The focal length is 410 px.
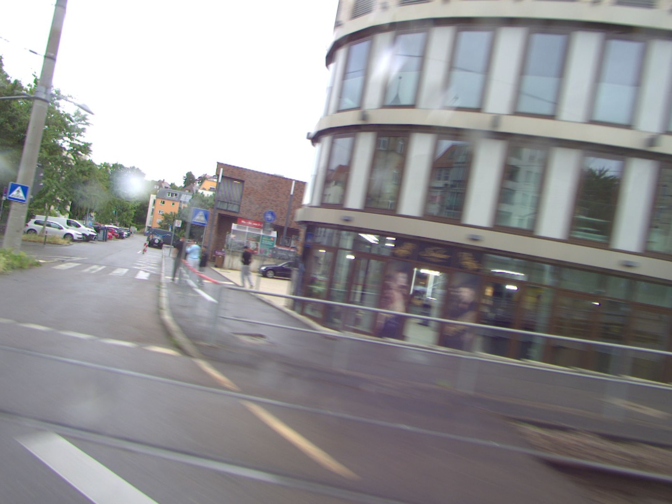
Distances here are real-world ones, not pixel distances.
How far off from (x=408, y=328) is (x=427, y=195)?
14.3ft

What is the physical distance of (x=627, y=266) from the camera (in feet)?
32.9

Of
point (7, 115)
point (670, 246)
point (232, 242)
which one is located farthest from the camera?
point (232, 242)

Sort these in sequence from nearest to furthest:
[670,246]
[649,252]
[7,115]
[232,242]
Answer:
[649,252] < [670,246] < [7,115] < [232,242]

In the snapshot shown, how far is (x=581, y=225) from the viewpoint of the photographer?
1092 cm

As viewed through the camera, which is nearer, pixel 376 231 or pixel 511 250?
pixel 511 250

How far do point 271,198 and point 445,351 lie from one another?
3365 centimetres

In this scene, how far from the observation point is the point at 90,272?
16.4m

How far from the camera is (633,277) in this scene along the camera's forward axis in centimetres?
1020

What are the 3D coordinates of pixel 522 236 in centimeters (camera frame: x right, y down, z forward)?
(466, -38, 1040)

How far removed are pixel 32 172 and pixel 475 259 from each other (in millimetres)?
15580

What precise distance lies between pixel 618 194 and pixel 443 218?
419 centimetres

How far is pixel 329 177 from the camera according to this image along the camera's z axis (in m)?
13.1

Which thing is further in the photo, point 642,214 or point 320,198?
point 320,198

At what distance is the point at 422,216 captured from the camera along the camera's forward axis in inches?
443

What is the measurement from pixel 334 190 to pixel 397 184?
2.27 meters

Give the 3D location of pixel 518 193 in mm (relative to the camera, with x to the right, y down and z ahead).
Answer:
(4893, -1513, 11176)

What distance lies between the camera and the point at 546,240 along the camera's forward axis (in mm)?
10448

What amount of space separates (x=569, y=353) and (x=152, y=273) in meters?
18.2

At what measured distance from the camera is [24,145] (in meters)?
33.7

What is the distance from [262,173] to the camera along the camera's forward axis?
132 ft

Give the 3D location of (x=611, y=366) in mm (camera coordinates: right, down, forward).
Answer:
(7817, 3122, 11744)

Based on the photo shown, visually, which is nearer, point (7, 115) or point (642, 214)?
point (642, 214)
